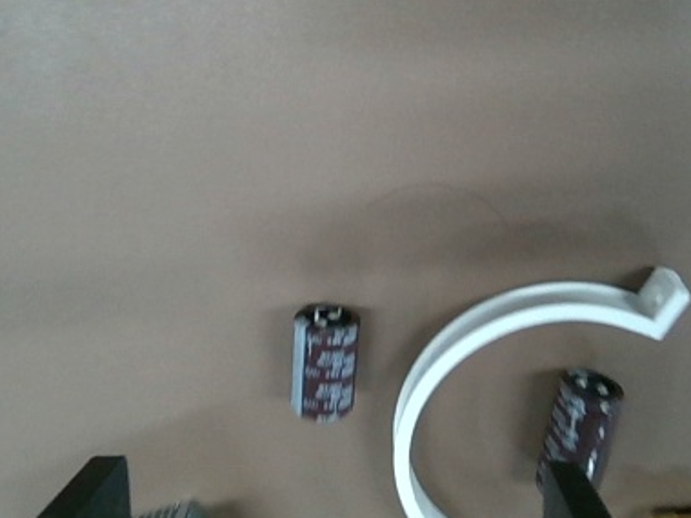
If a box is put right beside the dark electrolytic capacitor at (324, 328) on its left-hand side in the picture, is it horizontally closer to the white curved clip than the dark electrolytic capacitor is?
No
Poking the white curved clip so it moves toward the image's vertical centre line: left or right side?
Right
